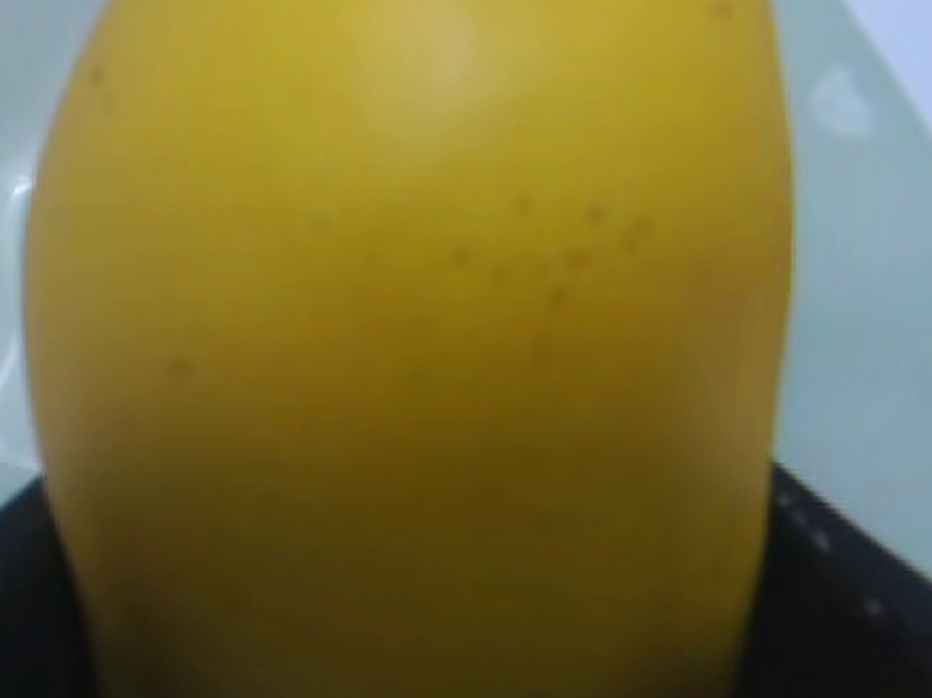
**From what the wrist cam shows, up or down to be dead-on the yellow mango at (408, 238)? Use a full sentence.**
From the wrist cam's viewpoint, getting the tool on the yellow mango at (408, 238) means going up.

